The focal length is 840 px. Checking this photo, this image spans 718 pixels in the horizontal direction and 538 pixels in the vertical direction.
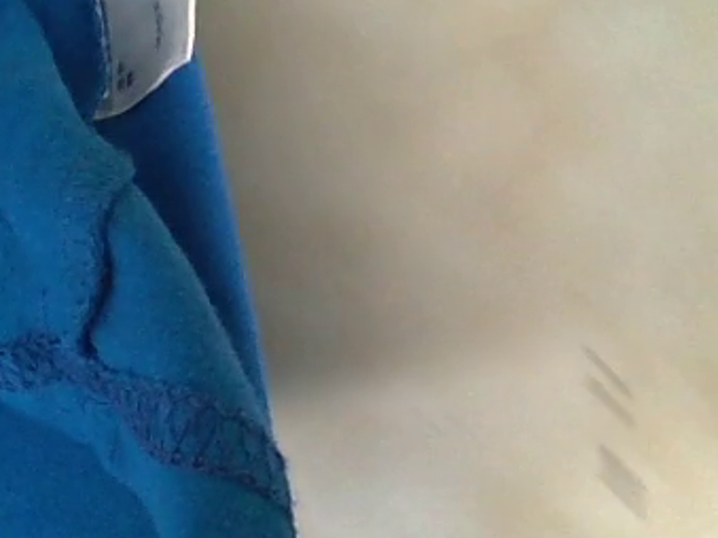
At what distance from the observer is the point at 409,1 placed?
142 millimetres

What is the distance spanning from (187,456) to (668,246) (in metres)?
0.073

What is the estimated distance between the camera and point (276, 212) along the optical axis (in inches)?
6.19

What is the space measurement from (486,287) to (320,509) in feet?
0.172

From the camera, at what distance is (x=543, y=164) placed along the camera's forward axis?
0.129m

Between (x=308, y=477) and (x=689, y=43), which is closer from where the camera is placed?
(x=689, y=43)

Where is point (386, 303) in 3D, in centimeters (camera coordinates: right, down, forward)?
(0.4, 0.6, 14.5)

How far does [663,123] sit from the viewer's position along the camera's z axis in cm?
12.0

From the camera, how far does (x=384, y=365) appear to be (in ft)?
0.475

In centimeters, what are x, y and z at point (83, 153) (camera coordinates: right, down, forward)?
(-3.8, -1.6, 11.1)

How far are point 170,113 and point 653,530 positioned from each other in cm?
9.5

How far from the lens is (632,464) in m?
0.123

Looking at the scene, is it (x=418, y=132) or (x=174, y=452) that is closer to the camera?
(x=174, y=452)

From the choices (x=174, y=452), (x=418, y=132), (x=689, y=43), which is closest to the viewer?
(x=174, y=452)

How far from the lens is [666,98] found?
0.394 ft

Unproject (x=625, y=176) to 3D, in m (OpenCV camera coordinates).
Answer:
(0.038, -0.013, 0.123)

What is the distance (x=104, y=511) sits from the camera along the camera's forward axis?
0.135 m

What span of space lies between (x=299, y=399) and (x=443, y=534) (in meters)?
0.035

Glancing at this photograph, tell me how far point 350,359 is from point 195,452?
6.3cm

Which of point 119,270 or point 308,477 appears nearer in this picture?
point 119,270

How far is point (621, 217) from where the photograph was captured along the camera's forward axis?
12.3cm

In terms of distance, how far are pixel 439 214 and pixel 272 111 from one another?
0.134ft

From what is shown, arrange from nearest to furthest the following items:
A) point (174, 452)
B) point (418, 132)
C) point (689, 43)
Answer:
point (174, 452), point (689, 43), point (418, 132)
